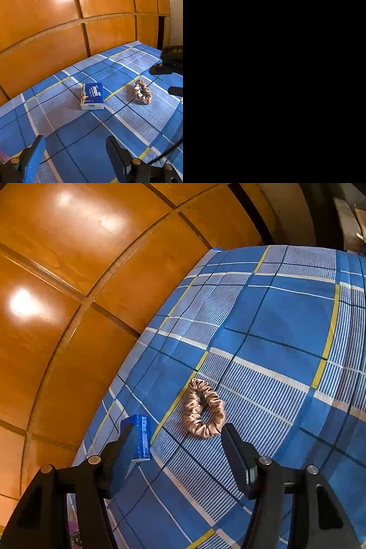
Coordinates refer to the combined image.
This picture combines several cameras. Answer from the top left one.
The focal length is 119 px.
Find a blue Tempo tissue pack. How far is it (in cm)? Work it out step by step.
Position in the image: (92, 96)
Edges: (81, 97), (103, 95)
Span in pixels = √((103 - 81)² + (97 - 95)²) = 22 px
Physical span ≈ 5.2 cm
Distance from the camera = focal length · physical span / span in pixels = 119 · 5.2 / 22 = 28.1 cm
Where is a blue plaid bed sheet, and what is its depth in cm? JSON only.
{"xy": [76, 125], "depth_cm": 26.0}
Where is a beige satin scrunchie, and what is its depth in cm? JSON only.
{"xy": [147, 94], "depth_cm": 26.2}
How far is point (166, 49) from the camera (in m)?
0.103
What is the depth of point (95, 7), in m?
0.357
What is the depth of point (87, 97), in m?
0.275
